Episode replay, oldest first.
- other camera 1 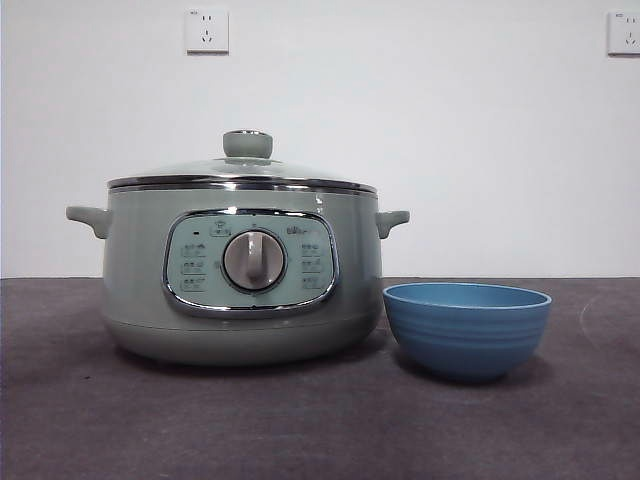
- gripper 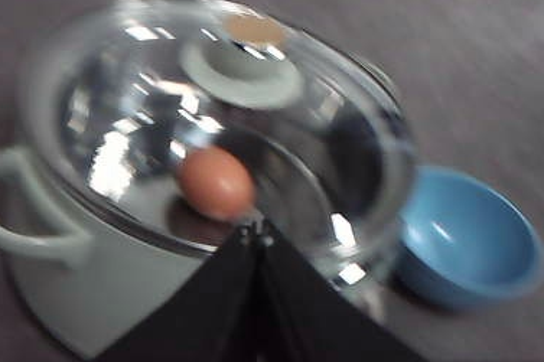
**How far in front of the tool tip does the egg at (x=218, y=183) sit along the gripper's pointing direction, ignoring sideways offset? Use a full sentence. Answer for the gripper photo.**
Looking down the gripper's axis, the fingertips are behind the egg at (x=218, y=183) by 27.3 centimeters.

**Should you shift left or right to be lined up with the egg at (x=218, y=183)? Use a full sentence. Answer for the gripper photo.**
The egg at (x=218, y=183) is positioned to the gripper's left.

